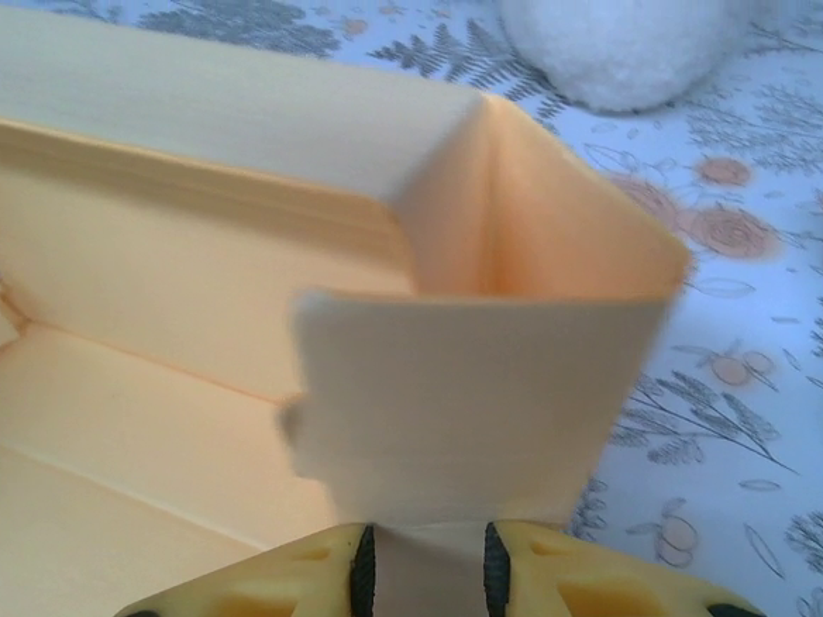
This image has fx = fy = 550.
Q1. does the tool need to go right to center on the white teddy bear at (617, 55)
a) No
b) Yes
A1. b)

Q2. Q: how far are the fingertips from the paper box at (169, 186)?
a) 22.9 cm
b) 7.9 cm
c) 13.4 cm
d) 4.6 cm
A2. b)

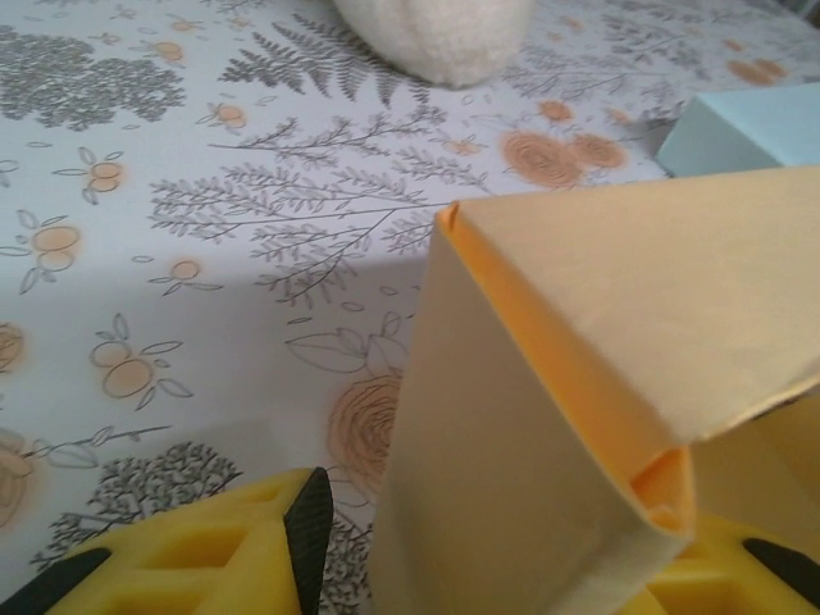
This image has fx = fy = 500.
Q3. does the tool need to go right to center on the fluffy white plush toy at (456, 44)
a) No
b) Yes
A3. b)

Q4. Q: how far are the fingertips from the paper box at (602, 327)?
a) 5.9 cm
b) 3.9 cm
c) 9.1 cm
A4. a)

